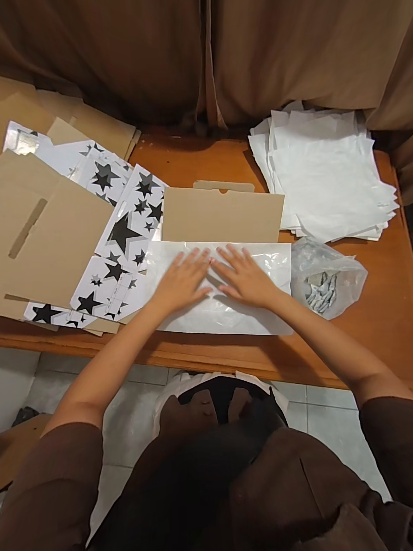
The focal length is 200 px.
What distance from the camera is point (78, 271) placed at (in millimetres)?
534

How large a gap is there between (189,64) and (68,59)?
1.219 ft

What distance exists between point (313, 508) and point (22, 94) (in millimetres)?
1080

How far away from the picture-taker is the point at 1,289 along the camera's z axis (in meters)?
0.45

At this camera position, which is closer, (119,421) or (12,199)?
(12,199)

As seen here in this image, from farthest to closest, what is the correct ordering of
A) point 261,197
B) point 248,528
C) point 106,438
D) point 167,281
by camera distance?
point 106,438
point 261,197
point 167,281
point 248,528

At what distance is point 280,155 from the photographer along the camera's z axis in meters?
0.65

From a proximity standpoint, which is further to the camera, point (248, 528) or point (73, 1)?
point (73, 1)

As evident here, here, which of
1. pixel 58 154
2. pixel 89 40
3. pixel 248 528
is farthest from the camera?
pixel 89 40

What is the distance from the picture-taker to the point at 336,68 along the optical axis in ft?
1.63

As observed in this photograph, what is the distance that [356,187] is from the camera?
2.002 feet

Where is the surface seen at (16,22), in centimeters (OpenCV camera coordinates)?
(-48.7, -64.7, 51.7)

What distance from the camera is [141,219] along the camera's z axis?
1.872ft

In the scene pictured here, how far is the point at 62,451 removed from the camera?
0.22 metres

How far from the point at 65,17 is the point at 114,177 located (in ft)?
1.36

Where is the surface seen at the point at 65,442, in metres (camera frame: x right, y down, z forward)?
(-0.162, 0.191, 0.232)

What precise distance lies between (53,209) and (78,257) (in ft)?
0.40

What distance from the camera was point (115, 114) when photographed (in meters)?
0.81

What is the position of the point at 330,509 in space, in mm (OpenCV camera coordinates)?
(101, 190, 164)

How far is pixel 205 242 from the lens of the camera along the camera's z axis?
19.56 inches

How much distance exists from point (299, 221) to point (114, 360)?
23.11 inches

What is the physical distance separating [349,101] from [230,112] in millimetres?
352

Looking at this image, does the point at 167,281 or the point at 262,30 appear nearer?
the point at 167,281
